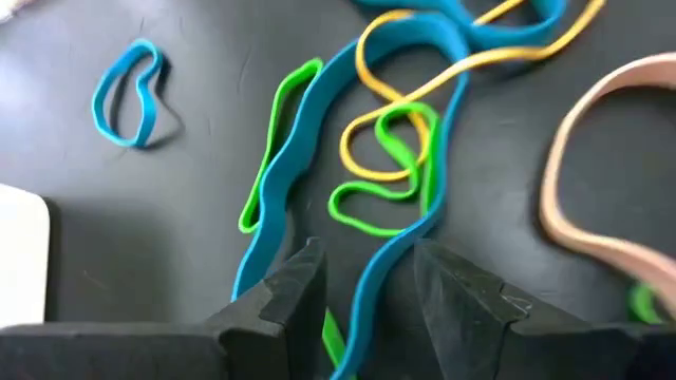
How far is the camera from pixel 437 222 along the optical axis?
0.13m

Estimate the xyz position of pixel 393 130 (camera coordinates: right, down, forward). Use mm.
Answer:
(21, -26, 139)

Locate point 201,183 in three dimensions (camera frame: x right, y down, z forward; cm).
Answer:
(-6.8, -0.5, 16.5)

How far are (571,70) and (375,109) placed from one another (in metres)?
0.07

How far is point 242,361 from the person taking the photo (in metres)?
0.04

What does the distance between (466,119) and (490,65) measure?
0.02 m

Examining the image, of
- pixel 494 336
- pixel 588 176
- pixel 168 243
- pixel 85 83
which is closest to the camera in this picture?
pixel 494 336

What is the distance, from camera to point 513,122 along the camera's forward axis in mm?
125

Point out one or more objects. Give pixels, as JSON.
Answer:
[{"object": "small blue band", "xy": [130, 93]}, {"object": "long blue band", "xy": [375, 277]}]

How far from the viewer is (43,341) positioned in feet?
0.12

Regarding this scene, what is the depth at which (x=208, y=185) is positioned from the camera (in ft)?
0.54

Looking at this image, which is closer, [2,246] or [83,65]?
[2,246]

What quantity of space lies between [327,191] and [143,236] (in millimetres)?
99

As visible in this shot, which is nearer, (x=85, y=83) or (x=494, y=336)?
(x=494, y=336)

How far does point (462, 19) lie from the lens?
0.13m

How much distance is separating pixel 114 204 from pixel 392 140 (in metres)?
0.15

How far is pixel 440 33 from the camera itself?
13.2 centimetres

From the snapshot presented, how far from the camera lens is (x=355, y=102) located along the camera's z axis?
0.15m
